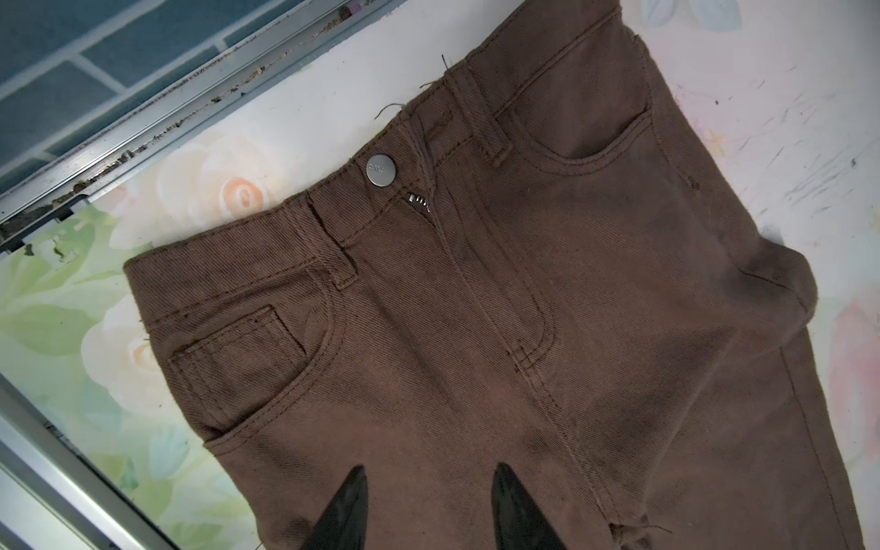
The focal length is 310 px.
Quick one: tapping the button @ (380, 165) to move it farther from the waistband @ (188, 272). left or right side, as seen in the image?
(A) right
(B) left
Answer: B
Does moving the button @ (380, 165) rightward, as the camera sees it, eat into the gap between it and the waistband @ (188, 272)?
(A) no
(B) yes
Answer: A
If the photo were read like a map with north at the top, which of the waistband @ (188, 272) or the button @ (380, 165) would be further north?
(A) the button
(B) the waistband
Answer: A
